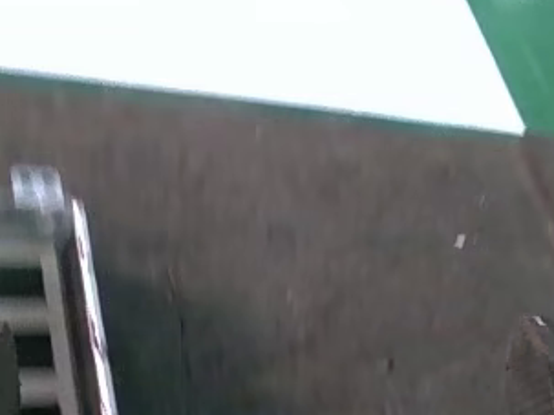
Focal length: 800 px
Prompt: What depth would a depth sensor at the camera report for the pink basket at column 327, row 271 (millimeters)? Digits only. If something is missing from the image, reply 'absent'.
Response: absent

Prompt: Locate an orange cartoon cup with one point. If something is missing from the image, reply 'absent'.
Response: absent

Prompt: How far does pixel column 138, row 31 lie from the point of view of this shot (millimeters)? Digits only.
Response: 436

